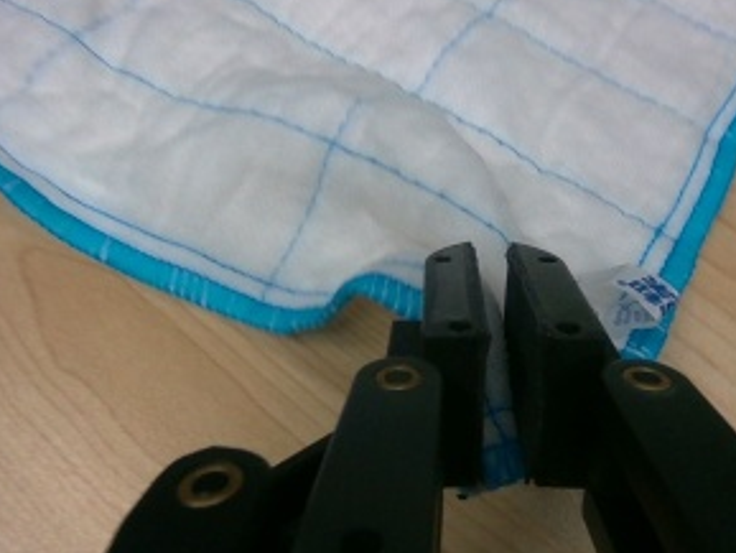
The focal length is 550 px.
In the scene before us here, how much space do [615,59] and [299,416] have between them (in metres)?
0.150

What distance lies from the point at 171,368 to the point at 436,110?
9.8 cm

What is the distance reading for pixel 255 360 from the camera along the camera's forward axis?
0.132 m

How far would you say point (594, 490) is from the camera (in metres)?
0.073

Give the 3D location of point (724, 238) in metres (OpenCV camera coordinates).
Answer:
(0.100, -0.011, 0.143)

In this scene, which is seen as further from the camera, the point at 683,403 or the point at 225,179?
the point at 225,179

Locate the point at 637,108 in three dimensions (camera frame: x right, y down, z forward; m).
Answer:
(0.085, -0.053, 0.165)

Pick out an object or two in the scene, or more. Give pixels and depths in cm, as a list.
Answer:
- small label (637,296): 11.7 cm

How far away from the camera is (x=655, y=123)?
6.37 inches

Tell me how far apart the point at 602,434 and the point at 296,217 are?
0.316 ft

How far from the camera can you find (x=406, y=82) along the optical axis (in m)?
0.168

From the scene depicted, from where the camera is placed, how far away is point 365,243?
0.433 ft

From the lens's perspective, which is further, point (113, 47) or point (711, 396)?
point (113, 47)

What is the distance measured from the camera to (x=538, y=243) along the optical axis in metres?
0.137

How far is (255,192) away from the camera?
147 mm

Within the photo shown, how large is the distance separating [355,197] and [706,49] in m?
0.137

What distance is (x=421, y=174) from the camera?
13.5cm

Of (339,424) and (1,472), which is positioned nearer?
(339,424)
